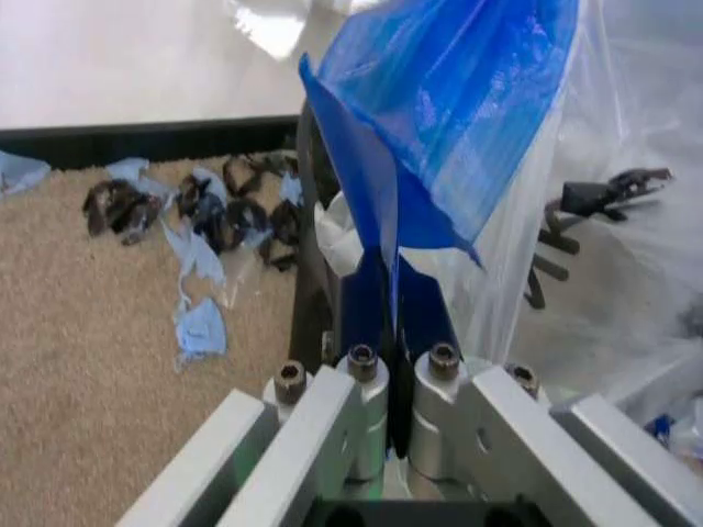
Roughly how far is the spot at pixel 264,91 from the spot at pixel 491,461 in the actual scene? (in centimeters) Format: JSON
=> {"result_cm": 51.7}
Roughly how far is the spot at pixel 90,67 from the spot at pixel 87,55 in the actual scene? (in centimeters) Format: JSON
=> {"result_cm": 1.2}
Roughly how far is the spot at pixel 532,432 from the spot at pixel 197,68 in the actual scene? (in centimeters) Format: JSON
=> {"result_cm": 49.8}
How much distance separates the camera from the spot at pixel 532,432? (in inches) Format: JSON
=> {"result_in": 2.6}
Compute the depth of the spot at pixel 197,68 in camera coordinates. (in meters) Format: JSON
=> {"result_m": 0.454}
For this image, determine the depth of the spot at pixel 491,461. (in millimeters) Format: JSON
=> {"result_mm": 73}
